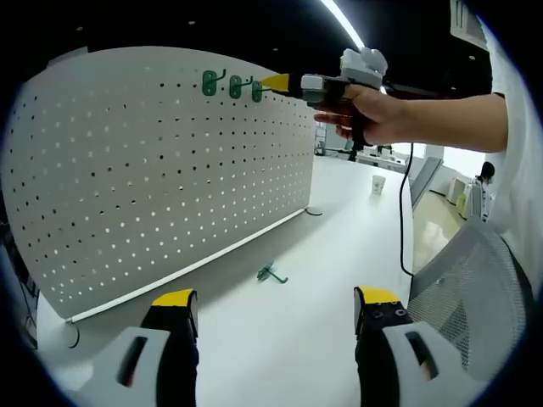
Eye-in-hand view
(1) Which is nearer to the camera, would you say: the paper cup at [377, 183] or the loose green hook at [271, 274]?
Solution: the loose green hook
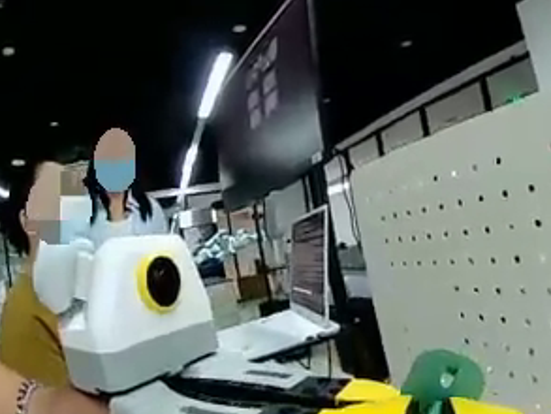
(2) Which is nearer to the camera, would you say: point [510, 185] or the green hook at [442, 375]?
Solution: the green hook at [442, 375]
